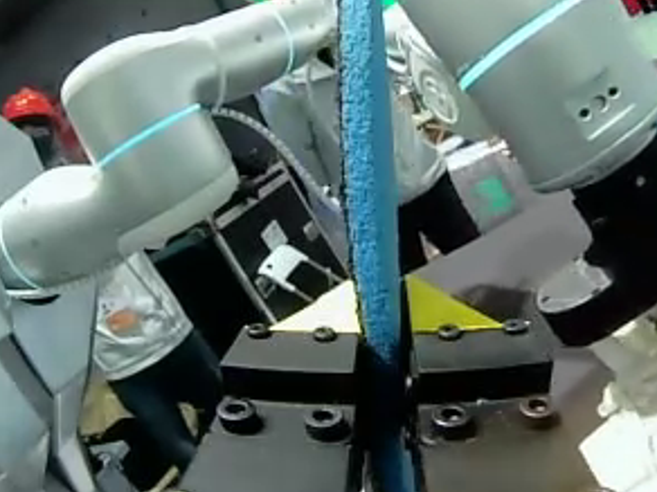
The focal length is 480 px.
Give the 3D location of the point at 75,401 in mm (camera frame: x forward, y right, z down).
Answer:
(560, -337, 232)

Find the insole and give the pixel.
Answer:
(370, 221)

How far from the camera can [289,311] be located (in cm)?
229.4

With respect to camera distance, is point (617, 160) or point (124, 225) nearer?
point (617, 160)

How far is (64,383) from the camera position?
20.01 inches

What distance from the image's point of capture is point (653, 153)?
0.195 m

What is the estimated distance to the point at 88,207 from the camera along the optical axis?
1.325ft

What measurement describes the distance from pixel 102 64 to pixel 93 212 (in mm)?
135

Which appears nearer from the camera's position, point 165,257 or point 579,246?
point 579,246

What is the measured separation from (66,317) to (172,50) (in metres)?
0.359

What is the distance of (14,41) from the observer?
591.0 centimetres

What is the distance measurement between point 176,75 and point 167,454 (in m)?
1.848

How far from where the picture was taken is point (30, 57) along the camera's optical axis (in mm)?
5992

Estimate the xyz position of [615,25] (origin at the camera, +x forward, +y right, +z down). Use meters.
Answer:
(0.179, 0.137, -0.098)

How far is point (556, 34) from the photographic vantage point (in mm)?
181

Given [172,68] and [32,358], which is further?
[32,358]

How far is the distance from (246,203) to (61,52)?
5.763 metres

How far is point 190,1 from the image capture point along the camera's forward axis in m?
6.417
